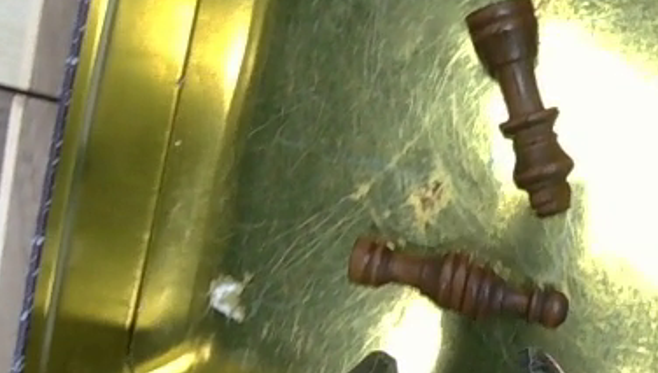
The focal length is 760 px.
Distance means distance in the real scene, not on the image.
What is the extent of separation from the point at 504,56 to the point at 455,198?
0.133 feet

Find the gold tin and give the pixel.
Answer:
[125,167]

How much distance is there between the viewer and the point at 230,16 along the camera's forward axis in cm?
22.0

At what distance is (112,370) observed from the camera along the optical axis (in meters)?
0.217

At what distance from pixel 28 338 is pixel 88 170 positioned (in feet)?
0.131

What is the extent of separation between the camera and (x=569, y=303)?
0.199 m

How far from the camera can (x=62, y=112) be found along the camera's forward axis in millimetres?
181

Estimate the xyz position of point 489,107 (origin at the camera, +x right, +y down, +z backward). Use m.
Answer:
(0.043, -0.021, -0.205)

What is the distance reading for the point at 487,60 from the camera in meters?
0.194

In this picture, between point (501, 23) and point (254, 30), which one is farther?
point (254, 30)

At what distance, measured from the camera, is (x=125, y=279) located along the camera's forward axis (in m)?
0.214

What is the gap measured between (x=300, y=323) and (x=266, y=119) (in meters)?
0.057

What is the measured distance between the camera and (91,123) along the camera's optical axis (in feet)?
0.612

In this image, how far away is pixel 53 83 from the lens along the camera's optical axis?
0.214 m

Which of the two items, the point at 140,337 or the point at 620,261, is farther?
the point at 140,337

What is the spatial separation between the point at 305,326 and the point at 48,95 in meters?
0.088

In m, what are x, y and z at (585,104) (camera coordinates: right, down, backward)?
(0.068, -0.022, -0.197)
